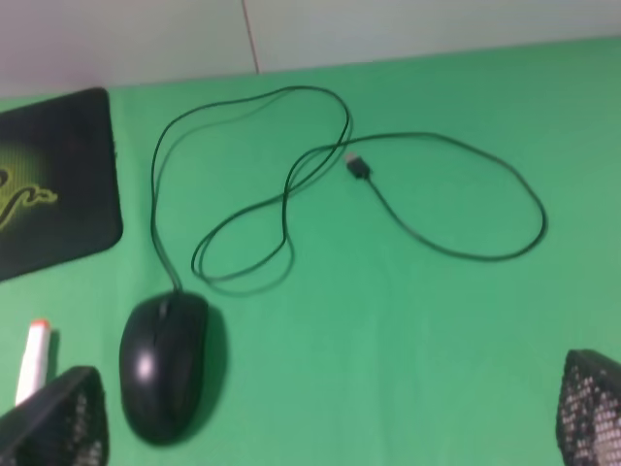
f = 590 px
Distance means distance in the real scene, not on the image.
Euclidean point (442, 285)–point (283, 436)	17 centimetres
extra camera distance point (447, 105) compared to point (283, 436)	21 centimetres
point (154, 216) vs point (99, 73) farther	Point (99, 73)
line length point (548, 283) to point (526, 286)	2 centimetres
point (442, 285) distance from lens	47 centimetres
lens-to-point (548, 283) distance	46 centimetres
sensor-to-point (526, 286) distance	46 centimetres
